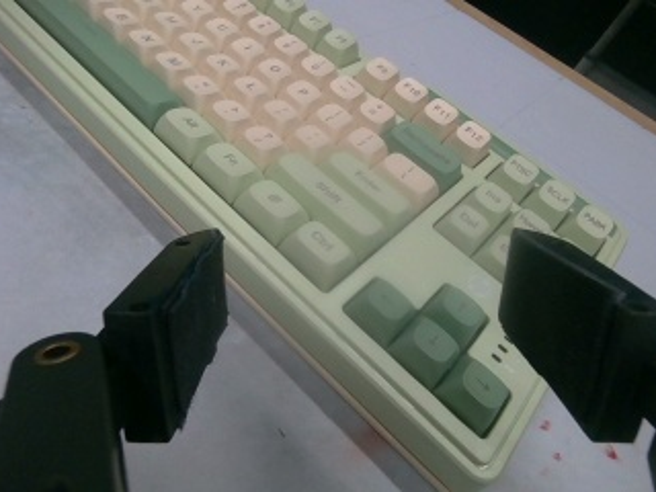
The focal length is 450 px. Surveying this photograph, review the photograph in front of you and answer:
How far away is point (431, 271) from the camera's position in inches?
6.47

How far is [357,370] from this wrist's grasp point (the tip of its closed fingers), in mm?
40

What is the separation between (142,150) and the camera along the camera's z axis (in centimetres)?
16.7

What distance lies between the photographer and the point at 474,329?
14.9 cm

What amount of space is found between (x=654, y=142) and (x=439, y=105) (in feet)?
0.865

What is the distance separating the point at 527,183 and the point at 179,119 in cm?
14.8

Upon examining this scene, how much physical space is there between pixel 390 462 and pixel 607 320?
93 mm

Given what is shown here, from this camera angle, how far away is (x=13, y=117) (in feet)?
0.601

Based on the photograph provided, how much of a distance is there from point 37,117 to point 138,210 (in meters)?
0.065

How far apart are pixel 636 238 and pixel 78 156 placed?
0.988ft

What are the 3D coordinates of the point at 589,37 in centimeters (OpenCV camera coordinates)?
(83.3, -66.3, 140.6)

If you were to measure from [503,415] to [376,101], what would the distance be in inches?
5.55

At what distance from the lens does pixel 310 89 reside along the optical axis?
202 millimetres

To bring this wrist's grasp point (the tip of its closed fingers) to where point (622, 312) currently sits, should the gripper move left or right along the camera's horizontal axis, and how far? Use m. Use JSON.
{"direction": "right", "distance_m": 0.037}

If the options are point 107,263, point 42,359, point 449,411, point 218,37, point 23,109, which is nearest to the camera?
point 42,359

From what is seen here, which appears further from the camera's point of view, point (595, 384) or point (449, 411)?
point (449, 411)

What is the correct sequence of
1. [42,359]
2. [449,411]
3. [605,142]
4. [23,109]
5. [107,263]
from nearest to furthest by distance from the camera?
[42,359]
[449,411]
[107,263]
[23,109]
[605,142]

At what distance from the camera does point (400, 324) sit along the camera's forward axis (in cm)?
14.1

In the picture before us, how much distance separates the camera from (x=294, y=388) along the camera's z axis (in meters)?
0.147

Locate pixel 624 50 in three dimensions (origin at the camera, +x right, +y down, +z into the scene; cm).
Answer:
(91.5, -60.5, 136.1)

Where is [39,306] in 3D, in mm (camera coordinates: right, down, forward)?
(-90, 19, 139)

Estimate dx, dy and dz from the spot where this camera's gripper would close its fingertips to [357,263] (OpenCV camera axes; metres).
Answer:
(0.001, 0.000, 0.046)

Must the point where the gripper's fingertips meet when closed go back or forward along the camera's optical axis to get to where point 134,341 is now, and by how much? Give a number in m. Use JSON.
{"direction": "back", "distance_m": 0.045}

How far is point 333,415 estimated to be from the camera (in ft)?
0.476

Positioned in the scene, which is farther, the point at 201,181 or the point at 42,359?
the point at 201,181

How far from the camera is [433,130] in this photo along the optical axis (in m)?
0.210

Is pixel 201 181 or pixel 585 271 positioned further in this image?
pixel 201 181
